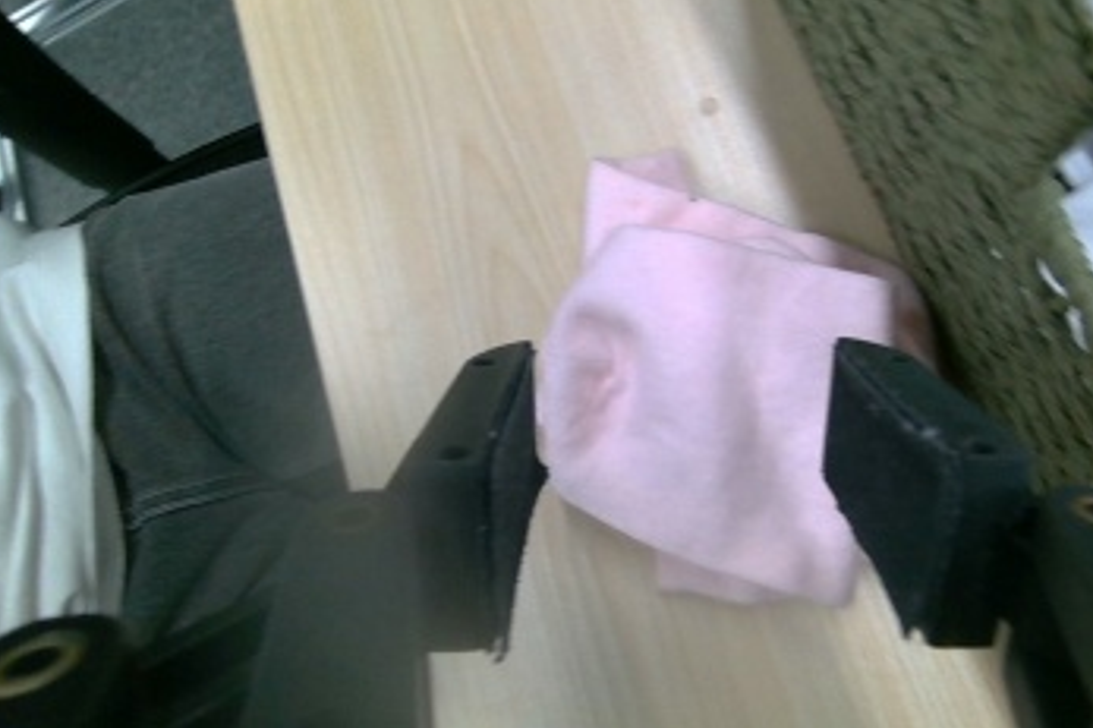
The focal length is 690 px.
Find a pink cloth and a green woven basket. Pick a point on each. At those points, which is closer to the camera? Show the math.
Pink cloth: pixel (697, 401), depth: about 17.2 cm
Green woven basket: pixel (937, 137), depth: about 14.6 cm
Compare the depths: 14.6 < 17.2
Closer to the camera: green woven basket
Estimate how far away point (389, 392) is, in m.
0.223
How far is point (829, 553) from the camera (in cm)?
17.4
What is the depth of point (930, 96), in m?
0.141
